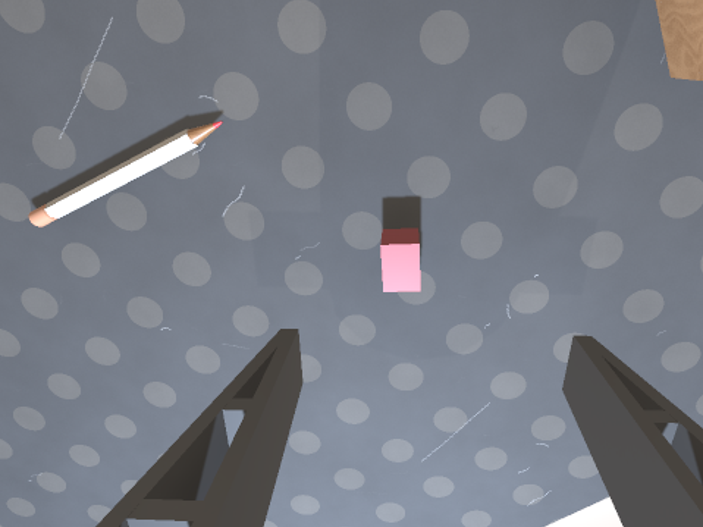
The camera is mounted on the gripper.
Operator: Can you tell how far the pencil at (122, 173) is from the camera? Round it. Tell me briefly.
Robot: I'd say 21 centimeters.
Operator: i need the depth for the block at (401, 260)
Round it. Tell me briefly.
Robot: Close to 20 centimeters.
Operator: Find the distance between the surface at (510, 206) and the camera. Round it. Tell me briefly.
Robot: Around 21 centimeters.
